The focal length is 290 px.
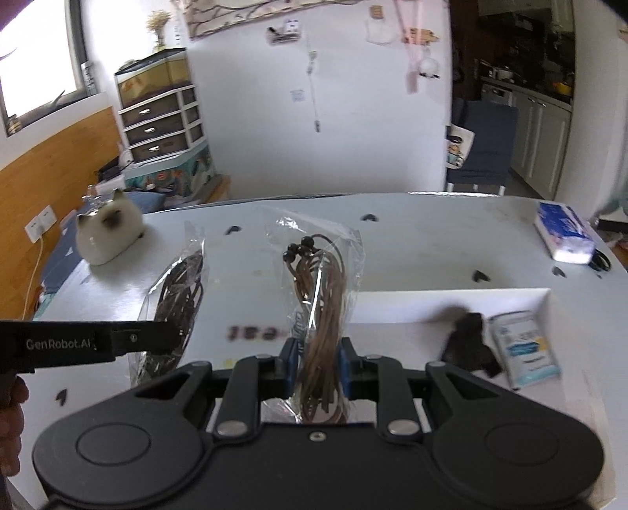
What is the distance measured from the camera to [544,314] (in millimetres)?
285

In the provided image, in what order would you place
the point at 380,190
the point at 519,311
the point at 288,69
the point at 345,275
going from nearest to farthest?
the point at 345,275, the point at 519,311, the point at 288,69, the point at 380,190

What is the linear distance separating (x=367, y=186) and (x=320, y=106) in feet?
1.481

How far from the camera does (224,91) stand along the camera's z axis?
1098 millimetres

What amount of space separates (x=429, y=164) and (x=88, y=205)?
156.5 cm

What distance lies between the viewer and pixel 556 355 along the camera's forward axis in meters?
0.253

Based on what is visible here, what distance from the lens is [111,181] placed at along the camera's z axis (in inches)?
42.48

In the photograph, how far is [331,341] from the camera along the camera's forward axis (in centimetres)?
14.1

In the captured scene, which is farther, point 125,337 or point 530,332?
point 530,332

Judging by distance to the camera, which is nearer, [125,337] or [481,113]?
[125,337]

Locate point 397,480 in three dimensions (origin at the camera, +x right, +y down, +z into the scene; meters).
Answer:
(0.014, 0.037, 0.041)

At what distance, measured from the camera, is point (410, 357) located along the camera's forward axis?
298 millimetres

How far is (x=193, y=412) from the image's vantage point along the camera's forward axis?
0.062 meters

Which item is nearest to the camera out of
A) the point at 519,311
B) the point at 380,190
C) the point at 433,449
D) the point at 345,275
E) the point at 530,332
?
the point at 433,449

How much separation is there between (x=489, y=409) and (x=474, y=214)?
0.532m

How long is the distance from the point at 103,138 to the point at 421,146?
5.284 feet

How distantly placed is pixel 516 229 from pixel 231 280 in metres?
0.508

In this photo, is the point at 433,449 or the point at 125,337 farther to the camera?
the point at 125,337

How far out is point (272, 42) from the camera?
0.938 metres

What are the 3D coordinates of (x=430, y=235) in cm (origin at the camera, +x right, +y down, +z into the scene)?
(18.4, -6.3, 46.2)

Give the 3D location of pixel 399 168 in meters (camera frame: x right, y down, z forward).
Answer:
(0.379, -0.498, 1.306)

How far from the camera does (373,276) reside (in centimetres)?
40.4

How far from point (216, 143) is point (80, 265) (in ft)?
3.225
